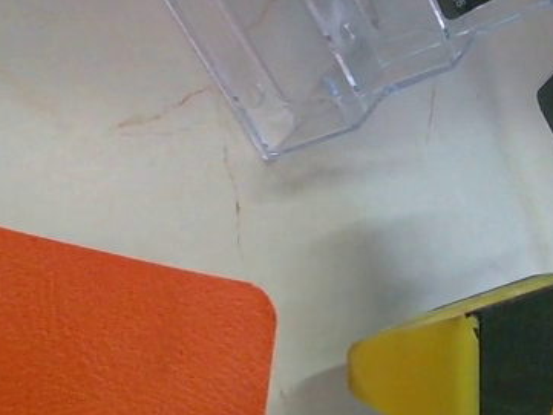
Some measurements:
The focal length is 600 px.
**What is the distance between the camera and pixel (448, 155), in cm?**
about 28.2 cm

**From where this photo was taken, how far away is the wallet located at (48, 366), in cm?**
about 9.9 cm

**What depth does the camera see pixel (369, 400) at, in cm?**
about 15.8 cm

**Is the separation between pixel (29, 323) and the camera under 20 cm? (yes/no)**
yes

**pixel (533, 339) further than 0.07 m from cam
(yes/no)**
yes

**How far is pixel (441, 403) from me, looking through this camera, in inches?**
about 5.6 in

